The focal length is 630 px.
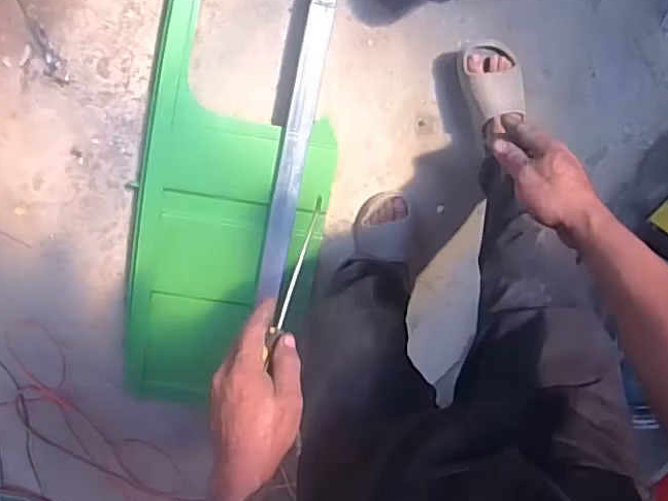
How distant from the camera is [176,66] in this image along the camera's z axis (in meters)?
1.145

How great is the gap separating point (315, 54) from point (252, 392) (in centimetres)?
80.4

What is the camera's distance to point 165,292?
128.7 centimetres

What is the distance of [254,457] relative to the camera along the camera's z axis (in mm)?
504

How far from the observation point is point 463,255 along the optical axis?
4.212ft

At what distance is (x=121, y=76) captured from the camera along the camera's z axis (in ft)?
4.132

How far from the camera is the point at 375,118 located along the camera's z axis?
125.4 centimetres

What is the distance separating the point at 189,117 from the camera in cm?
117.1

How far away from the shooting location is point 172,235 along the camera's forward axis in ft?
4.043

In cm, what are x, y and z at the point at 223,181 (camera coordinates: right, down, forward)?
(-21.7, -13.3, 121.6)

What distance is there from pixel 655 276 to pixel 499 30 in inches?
33.96

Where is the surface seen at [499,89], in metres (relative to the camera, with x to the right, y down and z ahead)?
(0.309, -0.292, 1.110)

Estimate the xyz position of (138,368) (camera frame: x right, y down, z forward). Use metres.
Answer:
(-0.432, 0.270, 1.347)

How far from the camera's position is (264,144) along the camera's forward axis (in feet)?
3.966

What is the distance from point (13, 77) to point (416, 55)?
0.901 metres

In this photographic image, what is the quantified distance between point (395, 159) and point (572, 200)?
0.771 metres
